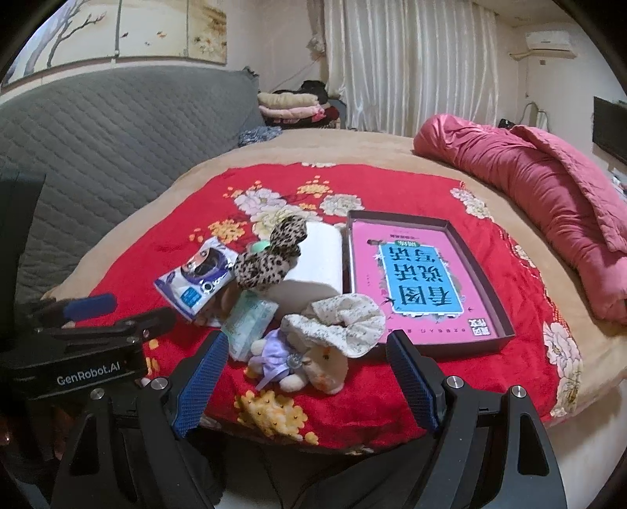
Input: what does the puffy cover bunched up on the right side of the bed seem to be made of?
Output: quilted shiny fabric
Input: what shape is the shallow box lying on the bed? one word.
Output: rectangular
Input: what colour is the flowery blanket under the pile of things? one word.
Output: red
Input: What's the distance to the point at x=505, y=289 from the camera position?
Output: About 31.4 centimeters.
